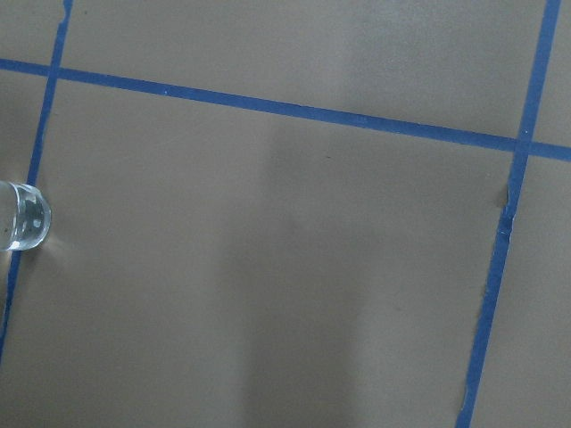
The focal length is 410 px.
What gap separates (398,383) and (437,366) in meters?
0.03

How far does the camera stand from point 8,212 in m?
0.33

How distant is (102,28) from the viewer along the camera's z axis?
1.200 feet

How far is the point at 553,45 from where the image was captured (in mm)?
301

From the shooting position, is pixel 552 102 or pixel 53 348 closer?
pixel 552 102

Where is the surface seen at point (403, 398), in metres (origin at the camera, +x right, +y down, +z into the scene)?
(0.089, 0.142, 0.315)

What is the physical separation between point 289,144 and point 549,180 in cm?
19.5

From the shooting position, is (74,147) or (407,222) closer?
(407,222)

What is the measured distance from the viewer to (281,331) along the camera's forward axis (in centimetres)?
33.3

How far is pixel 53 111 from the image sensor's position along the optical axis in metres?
0.37

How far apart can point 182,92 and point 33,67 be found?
5.87 inches

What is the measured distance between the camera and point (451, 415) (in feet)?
1.01

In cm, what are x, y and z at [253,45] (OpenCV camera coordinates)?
(-2.7, -13.9, 34.1)

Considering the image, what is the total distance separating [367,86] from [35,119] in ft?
0.98

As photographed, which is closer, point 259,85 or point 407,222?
point 407,222

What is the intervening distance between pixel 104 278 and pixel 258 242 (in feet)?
0.47

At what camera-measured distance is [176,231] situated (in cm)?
35.0

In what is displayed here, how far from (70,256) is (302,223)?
0.21 m

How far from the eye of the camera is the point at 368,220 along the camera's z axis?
322 mm

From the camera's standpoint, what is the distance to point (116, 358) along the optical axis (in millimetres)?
357

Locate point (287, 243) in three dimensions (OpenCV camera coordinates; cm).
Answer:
(0.1, 2.5, 33.3)
